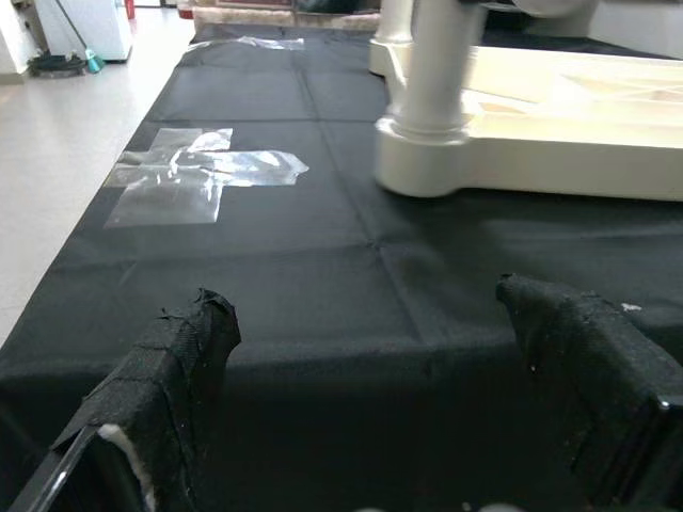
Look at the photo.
[INFO] spatial distance the surface at <556, 195> to the surface at <462, 187>: 8 centimetres
[INFO] viewer distance to the surface at <431, 138>: 27 centimetres
[INFO] the surface at <192, 234> to the surface at <142, 374> dist: 19 centimetres
[INFO] dist the surface at <431, 138> to the surface at <294, 31>: 64 centimetres
